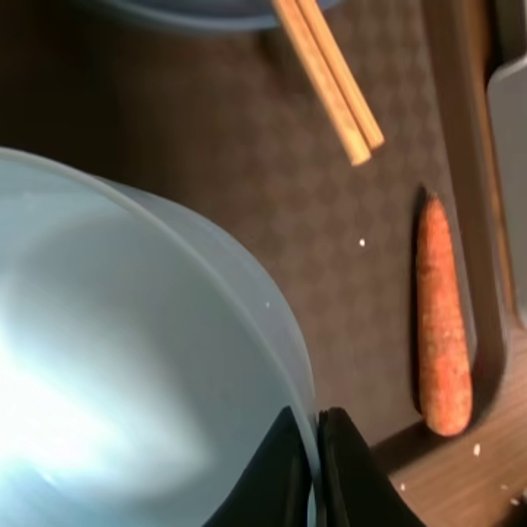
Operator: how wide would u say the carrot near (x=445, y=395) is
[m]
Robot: ~0.021 metres.
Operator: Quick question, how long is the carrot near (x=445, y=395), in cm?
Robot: ~12.4 centimetres.
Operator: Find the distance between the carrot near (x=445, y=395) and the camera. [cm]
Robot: ~25.0 centimetres.
